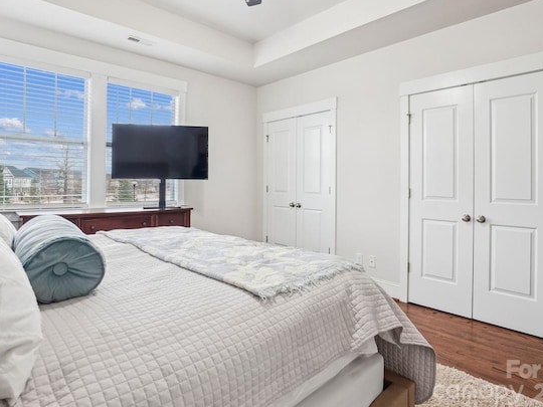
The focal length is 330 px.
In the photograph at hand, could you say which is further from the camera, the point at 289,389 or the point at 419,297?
the point at 419,297

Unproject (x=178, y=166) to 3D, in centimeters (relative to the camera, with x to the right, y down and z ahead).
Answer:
(-105, -42, 385)

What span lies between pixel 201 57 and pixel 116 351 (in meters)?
3.70

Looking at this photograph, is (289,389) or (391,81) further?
(391,81)

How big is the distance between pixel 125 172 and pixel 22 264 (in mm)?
2738

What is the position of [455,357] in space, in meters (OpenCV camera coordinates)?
(1.24, 1.04, 2.19)

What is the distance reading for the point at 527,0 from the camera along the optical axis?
2.49 meters

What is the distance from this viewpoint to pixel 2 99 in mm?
3164

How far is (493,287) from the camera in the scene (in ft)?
8.93

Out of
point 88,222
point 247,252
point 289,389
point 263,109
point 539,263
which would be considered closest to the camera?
point 289,389

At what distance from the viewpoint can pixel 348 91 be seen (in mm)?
3775

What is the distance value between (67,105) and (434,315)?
4112 mm

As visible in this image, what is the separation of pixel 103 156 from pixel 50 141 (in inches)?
18.6

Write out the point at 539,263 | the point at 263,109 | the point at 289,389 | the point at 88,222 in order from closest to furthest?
the point at 289,389, the point at 539,263, the point at 88,222, the point at 263,109

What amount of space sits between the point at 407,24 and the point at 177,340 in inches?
126

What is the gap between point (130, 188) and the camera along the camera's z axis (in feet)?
12.9

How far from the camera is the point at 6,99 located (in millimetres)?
3180

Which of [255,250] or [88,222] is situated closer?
[255,250]

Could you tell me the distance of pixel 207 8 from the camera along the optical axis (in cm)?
332

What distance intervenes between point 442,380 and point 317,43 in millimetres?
3100

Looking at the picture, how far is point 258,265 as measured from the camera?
1.42m

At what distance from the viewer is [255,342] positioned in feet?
2.99

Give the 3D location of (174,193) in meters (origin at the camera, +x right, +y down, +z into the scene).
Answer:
(-1.22, -0.13, 4.29)
